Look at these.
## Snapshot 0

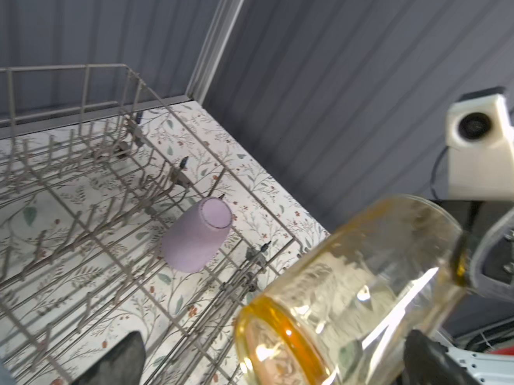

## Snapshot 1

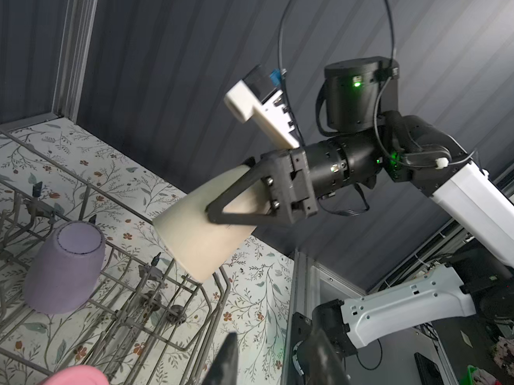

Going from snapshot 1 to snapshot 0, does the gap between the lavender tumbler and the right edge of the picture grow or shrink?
Shrink
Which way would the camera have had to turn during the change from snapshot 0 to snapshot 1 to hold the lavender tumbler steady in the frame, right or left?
Left
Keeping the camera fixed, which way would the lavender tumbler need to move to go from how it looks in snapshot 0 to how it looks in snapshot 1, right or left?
Left
